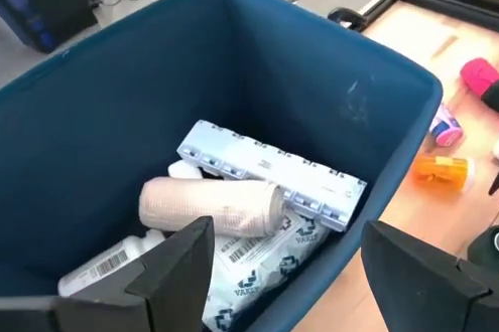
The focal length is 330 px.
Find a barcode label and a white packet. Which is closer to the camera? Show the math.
Barcode label: pixel (101, 268), depth ≈ 38.6 cm
White packet: pixel (255, 267), depth ≈ 33.9 cm
Comparison: 33.9 < 38.6
Closer to the camera: white packet
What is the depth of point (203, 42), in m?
0.375
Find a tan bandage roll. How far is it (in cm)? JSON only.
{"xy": [213, 207], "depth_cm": 33.2}
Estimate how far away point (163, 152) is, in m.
0.422
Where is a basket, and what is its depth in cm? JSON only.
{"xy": [234, 50], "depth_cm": 40.0}
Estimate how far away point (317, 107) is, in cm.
34.2
